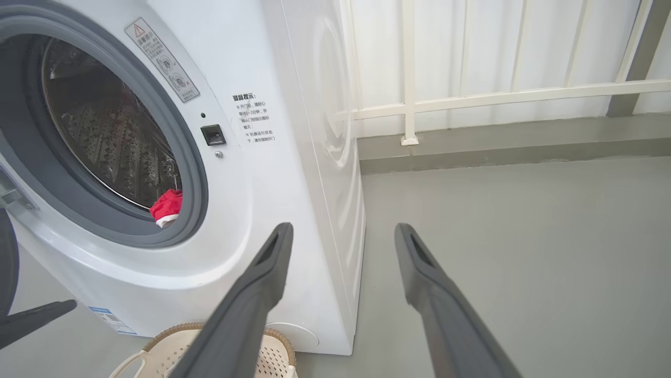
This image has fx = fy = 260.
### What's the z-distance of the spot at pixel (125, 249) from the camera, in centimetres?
43.7

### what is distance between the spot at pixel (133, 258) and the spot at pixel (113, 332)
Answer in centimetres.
41.1

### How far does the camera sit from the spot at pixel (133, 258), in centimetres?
44.4

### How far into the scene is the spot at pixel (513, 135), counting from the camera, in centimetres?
108.1

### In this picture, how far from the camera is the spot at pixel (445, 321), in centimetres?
6.6

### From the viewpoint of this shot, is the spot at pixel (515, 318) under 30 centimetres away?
No.

